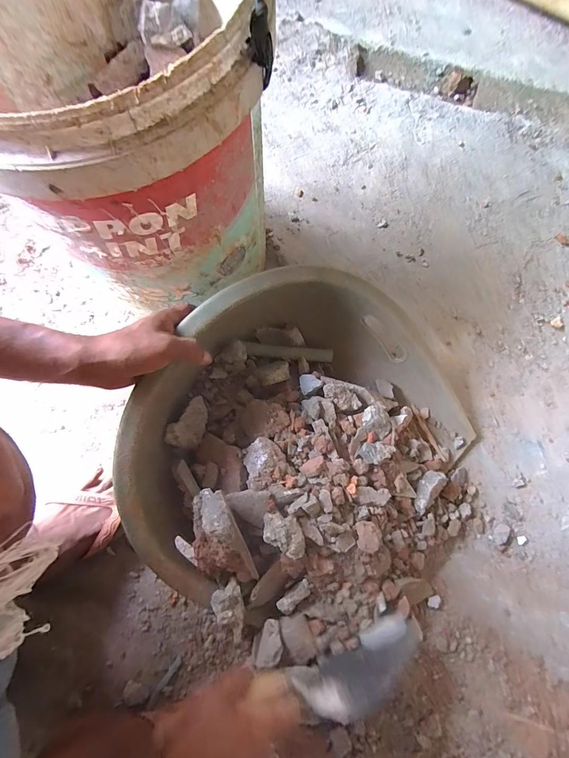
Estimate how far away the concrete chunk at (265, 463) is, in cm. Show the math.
Edges: (262, 436), (262, 490)
True size ≈ 6.4 cm
Size in the image = 490 - 436 = 54 px
Focal length ≈ 340 px
Distance = focal length × true size / size in the image = 340 × 6.4 / 54 = 40.3 cm
